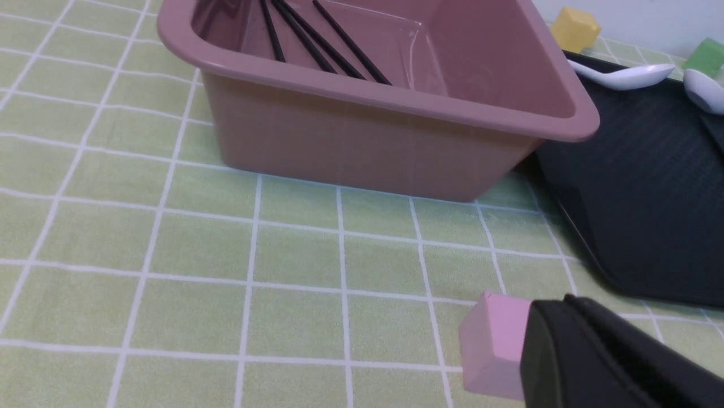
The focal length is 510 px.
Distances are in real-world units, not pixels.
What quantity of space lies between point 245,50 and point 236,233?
17.7 centimetres

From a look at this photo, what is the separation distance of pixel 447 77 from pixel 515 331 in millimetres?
258

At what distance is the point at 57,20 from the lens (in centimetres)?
35.6

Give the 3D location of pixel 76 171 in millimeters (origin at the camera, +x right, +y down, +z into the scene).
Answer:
(-151, -20, 269)

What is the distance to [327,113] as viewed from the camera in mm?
249

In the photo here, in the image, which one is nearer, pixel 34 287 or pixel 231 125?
pixel 34 287

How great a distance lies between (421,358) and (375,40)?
0.990 feet

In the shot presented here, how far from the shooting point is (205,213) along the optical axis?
0.894 ft

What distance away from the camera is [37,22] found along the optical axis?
13.74 inches

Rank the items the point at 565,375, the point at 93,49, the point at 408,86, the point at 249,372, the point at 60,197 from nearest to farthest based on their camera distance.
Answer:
the point at 565,375 → the point at 249,372 → the point at 60,197 → the point at 93,49 → the point at 408,86

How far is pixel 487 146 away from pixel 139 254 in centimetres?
18.4

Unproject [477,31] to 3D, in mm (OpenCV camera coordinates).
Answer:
(88, -139, 400)

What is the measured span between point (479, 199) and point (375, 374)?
0.15 metres

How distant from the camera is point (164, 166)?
0.944ft

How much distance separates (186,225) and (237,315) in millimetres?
59

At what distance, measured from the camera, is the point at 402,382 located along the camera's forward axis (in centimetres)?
23.7

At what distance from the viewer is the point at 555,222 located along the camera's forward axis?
34.5cm

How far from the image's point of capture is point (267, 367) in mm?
224

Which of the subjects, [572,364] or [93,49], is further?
[93,49]

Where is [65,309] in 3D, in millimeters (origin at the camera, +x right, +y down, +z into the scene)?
(-127, 42, 218)

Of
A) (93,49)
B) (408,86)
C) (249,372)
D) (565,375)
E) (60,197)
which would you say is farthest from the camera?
(408,86)

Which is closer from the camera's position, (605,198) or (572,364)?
(572,364)

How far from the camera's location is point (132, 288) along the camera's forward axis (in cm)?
23.3
